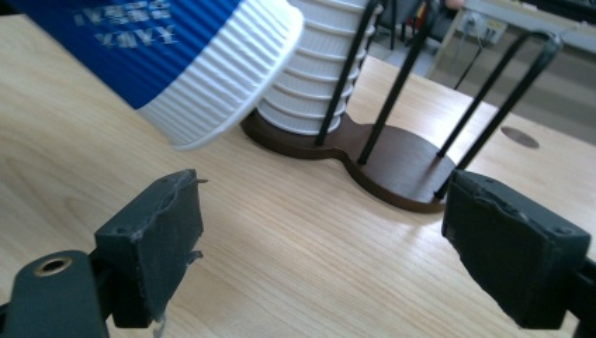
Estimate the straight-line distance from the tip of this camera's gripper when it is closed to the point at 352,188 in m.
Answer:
0.129

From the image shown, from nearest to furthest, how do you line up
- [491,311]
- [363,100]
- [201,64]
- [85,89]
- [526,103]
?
[201,64] < [491,311] < [85,89] < [363,100] < [526,103]

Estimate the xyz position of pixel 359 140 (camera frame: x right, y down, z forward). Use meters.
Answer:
(0.055, -0.025, 0.269)

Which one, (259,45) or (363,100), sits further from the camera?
(363,100)

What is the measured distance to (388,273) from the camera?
0.601 ft

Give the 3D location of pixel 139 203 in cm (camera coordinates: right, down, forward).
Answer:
(-3.8, 0.8, 7.3)

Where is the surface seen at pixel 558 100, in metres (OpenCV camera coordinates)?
(1.121, -0.291, 1.299)

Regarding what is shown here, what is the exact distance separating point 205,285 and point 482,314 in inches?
6.22

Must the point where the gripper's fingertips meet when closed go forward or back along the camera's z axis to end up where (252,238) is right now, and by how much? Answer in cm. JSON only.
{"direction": "forward", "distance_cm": 6.7}

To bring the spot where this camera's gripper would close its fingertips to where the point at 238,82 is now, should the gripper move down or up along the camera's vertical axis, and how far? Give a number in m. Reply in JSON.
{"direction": "up", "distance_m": 0.035}

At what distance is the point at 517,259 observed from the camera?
6.8cm

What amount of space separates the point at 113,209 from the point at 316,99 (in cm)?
15.4

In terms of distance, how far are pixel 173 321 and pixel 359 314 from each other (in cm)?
9.1

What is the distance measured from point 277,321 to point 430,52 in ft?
12.377

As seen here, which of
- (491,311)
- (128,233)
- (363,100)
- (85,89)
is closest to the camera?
(128,233)

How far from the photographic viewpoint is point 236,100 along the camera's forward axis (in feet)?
0.342

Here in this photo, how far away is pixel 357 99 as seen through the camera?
0.365 m

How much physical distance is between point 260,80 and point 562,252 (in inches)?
3.61

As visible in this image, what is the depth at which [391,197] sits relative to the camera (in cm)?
22.9

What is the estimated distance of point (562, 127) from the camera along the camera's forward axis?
134.0 centimetres

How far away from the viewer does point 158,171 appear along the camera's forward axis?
20.3cm

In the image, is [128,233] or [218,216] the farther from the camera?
[218,216]

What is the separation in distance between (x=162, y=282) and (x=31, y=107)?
23.2cm

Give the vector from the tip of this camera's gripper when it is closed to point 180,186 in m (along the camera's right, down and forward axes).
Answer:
(-0.040, -0.002, -0.030)

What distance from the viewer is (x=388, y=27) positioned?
123.92 inches

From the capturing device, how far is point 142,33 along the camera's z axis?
8.9cm
